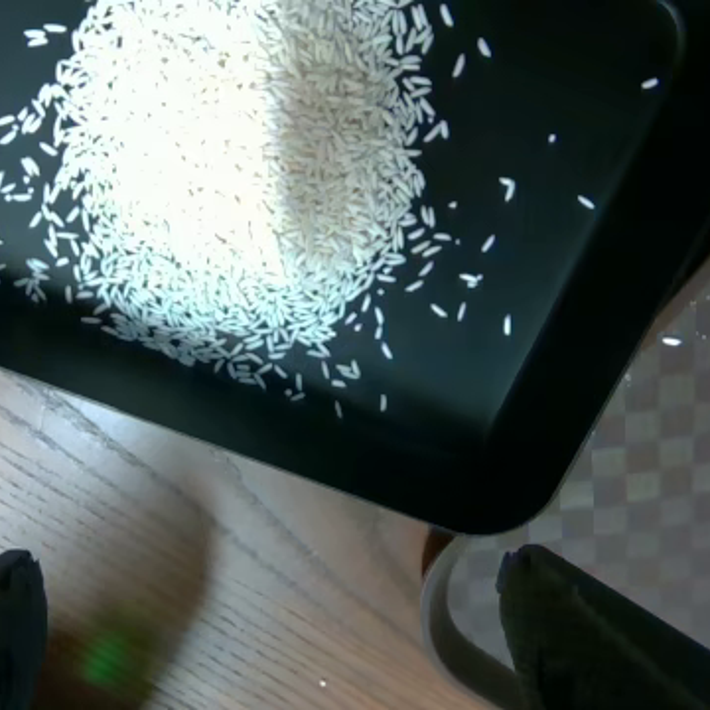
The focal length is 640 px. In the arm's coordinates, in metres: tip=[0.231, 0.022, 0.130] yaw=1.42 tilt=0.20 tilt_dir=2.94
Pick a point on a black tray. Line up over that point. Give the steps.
Black tray: at (456, 460)
Where the gripper would land: (261, 353)
Gap right in the image ≈ 0.073 m
Gap up in the image ≈ -0.041 m
Image right, in the arm's axes = (cos(yaw), sin(yaw)) = (cos(1.42), sin(1.42)) = (0.150, 0.989)
Image up, in the arm's axes = (-sin(yaw), cos(yaw)) = (-0.989, 0.150)
Move = gap right * image right + gap up * image up = 0.073 * (0.150, 0.989) + (-0.041) * (-0.989, 0.150) = (0.051, 0.066) m
New position = tip + move = (0.231, 0.022) + (0.051, 0.066) = (0.282, 0.088) m
Length of the move = sqrt(0.051^2 + 0.066^2) = 0.083 m
Lined up to begin with (within 0.02 m)? 0.083 >= 0.02, so no
